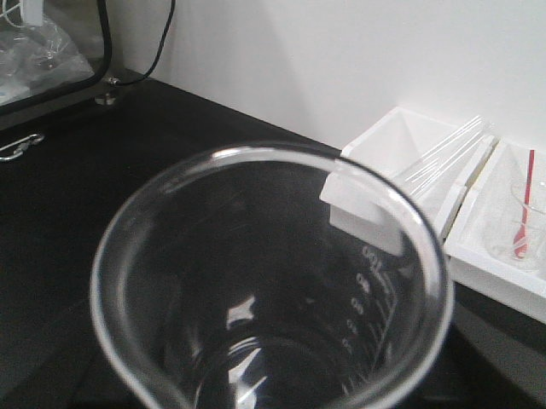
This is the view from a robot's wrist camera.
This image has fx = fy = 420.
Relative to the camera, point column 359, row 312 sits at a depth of 11.2 cm.
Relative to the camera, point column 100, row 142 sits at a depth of 80.7 cm.
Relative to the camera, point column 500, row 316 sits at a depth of 51.2 cm.
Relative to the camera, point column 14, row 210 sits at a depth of 62.8 cm.
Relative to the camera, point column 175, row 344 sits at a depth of 10.7 cm.
